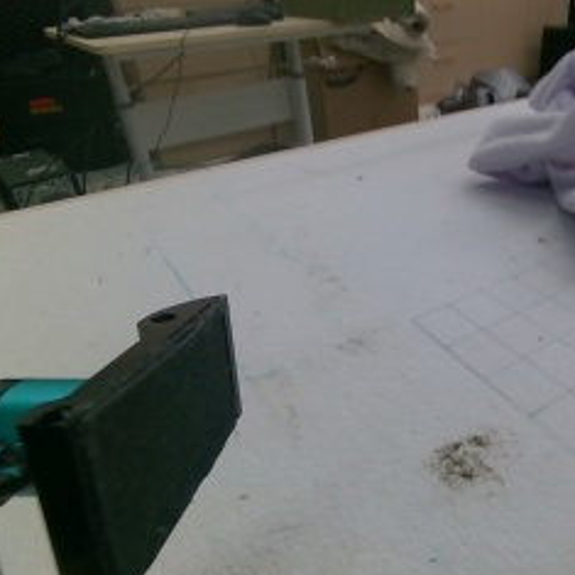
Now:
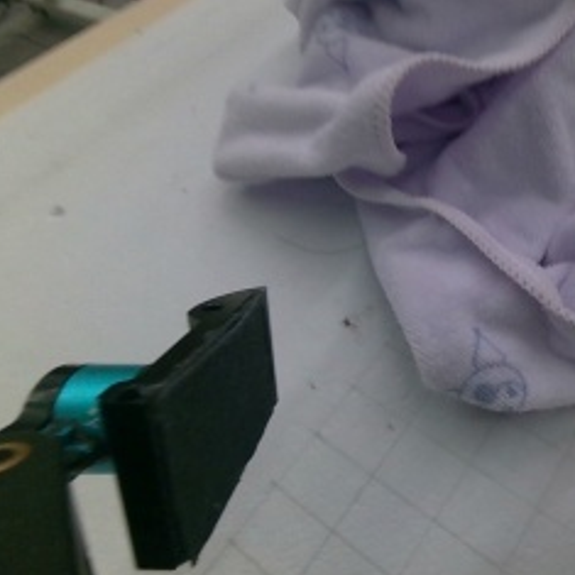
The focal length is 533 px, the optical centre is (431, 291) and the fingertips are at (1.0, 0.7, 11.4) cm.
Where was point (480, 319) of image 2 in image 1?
out of view
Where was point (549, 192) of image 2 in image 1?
out of view
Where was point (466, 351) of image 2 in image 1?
out of view
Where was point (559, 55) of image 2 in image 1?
out of view
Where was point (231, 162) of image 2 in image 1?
[484, 155]
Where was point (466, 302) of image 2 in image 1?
out of view
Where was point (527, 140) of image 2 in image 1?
out of view
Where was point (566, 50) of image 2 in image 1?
out of view
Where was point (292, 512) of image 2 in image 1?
[490, 301]
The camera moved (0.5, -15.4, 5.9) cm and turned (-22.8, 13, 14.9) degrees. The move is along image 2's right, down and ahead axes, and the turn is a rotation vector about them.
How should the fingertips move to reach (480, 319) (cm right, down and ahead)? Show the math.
Match in image 1: out of view, so can't triangulate
Depth ≈ 15.8 cm
Right of the camera = (x - centre x) · depth / focal length = (480 - 431) · 15.8 / 533 = 1.5 cm
Down from the camera = (y - centre y) · depth / focal length = (319 - 291) · 15.8 / 533 = 0.8 cm
Offset = (right, down, depth) - fingertips = (1.5, 0.8, 15.8) - (1.0, 0.7, 11.4) = (0.5, 0.1, 4.4) cm
Between the fingers? no
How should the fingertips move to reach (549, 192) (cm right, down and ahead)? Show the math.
Match in image 1: out of view, so can't triangulate
Depth ≈ 18.3 cm
Right of the camera = (x - centre x) · depth / focal length = (549 - 431) · 18.3 / 533 = 4.1 cm
Down from the camera = (y - centre y) · depth / focal length = (192 - 291) · 18.3 / 533 = -3.4 cm
Offset = (right, down, depth) - fingertips = (4.1, -3.4, 18.3) - (1.0, 0.7, 11.4) = (3.1, -4.1, 6.9) cm
Between the fingers? no
